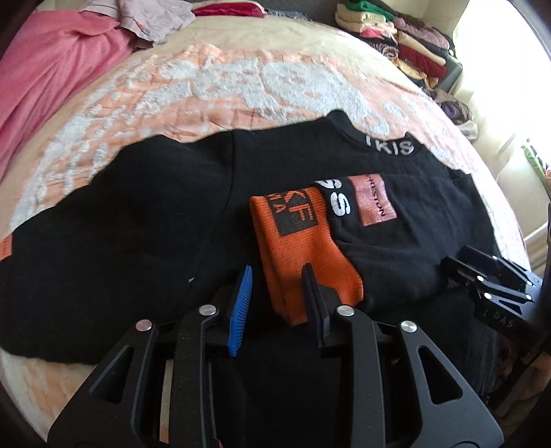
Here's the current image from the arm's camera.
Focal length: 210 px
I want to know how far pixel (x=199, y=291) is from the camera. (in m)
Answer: Looks like 0.104 meters.
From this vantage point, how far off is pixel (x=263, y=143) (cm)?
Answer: It's 17.2 centimeters away.
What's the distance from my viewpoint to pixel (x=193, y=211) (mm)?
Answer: Maybe 127 millimeters.
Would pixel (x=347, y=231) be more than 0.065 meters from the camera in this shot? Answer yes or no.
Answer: yes
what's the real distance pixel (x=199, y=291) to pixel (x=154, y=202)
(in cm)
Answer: They're about 6.3 centimeters apart.
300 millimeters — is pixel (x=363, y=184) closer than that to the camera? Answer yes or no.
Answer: yes
